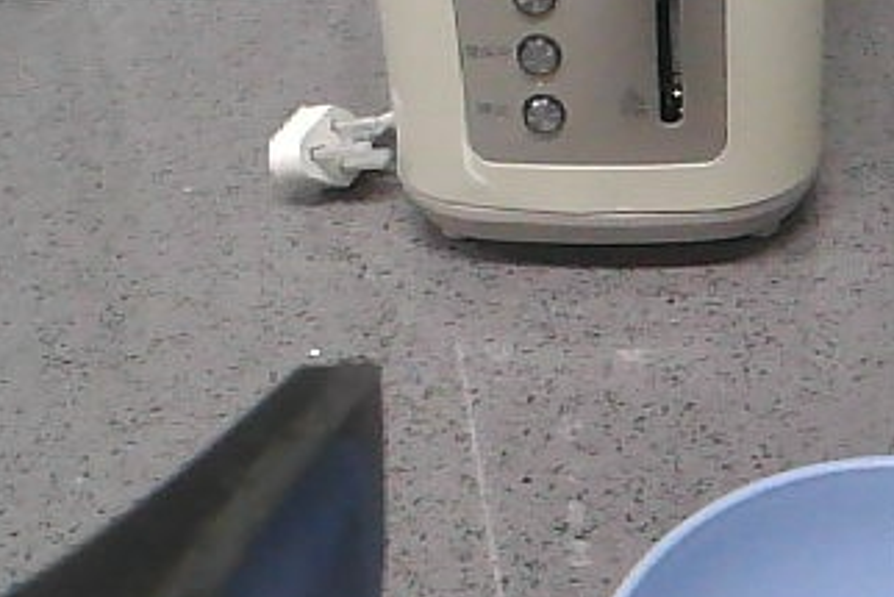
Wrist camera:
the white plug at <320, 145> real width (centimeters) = 4
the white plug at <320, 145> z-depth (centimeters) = 50
